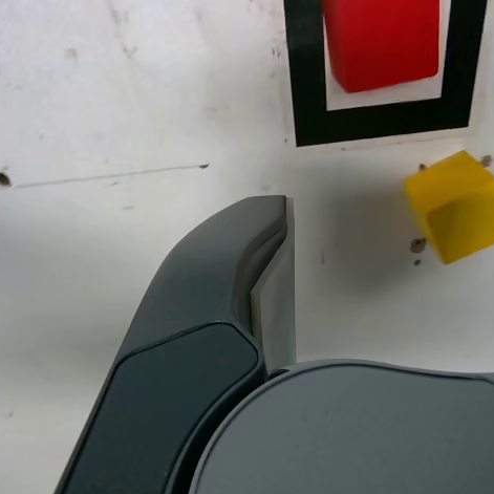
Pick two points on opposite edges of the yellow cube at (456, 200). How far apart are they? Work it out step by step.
Physical size: about 5.4 cm
Opposite edges: (439, 162), (479, 249)
Size in the image = sqrt((479 - 439)^2 + (249 - 162)^2) = 96 px
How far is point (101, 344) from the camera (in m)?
0.302
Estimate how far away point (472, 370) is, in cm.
34.6
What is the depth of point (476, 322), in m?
0.313
